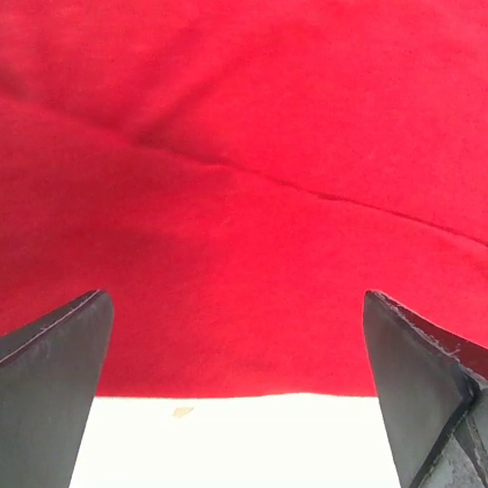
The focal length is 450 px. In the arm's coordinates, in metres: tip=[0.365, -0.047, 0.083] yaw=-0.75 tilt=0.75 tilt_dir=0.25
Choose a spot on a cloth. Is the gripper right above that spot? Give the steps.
Cloth: at (244, 137)
Going straight down, the gripper lands at: (169, 243)
Offset right in the image ≈ 0.038 m
Offset up in the image ≈ 0.049 m
Image right, in the arm's axes = (cos(yaw), sin(yaw)) = (cos(-0.75), sin(-0.75)) = (0.732, -0.682)
Image up, in the arm's axes = (-sin(yaw), cos(yaw)) = (0.682, 0.732)
Move = offset right × image right + offset up × image up = 0.038 × (0.732, -0.682) + 0.049 × (0.682, 0.732) = (0.061, 0.010) m
Target = tip + move = (0.365, -0.047) + (0.061, 0.010) = (0.426, -0.037) m
Length of the move = √(0.061² + 0.010²) = 0.062 m
Lined up (within 0.02 m)? 0.062 ≥ 0.02, so no
